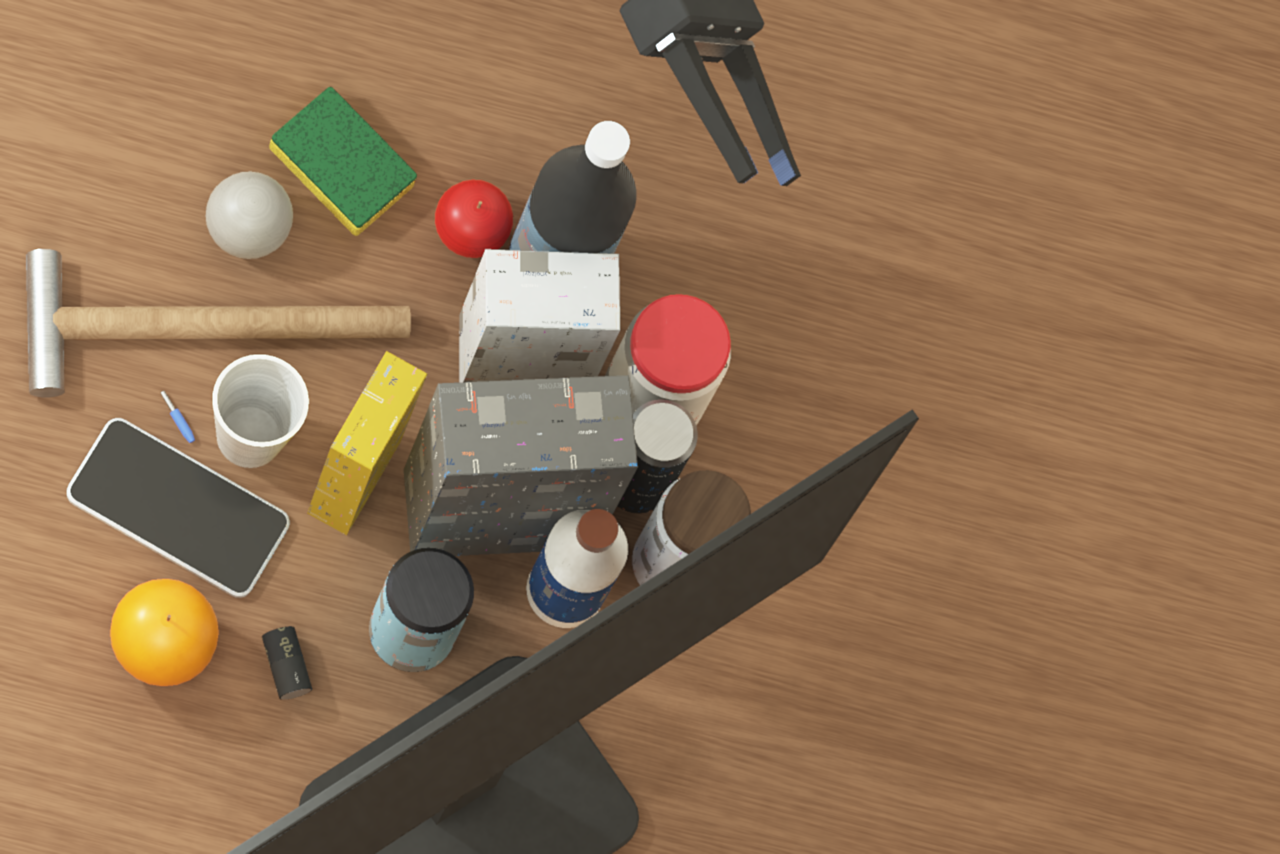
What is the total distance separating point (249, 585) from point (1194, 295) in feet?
2.597

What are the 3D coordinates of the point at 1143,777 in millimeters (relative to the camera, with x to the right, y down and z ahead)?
(387, 270, 4464)

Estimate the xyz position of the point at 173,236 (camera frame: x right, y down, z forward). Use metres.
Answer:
(-0.359, -0.147, 4.471)

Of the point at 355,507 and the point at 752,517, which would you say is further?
the point at 355,507

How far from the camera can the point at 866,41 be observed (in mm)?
4607

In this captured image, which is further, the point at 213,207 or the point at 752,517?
the point at 213,207

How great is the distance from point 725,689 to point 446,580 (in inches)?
10.39

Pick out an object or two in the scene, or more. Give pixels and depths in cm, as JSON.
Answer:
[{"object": "plug", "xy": [178, 419], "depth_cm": 442.1}, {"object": "bottle", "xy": [577, 567], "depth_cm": 430.2}]

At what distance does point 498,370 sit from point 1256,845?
68.8cm

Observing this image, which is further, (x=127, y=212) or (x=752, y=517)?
(x=127, y=212)

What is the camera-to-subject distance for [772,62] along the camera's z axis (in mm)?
4589

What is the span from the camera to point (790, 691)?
4.441m

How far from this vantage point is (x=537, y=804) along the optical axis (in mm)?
4374

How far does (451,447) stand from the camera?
4.220 metres

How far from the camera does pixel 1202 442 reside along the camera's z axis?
179.20 inches

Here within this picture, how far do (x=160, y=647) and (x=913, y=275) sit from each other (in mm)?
684

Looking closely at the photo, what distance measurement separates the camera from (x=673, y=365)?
4.351 meters

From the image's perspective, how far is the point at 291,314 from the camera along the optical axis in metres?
4.441
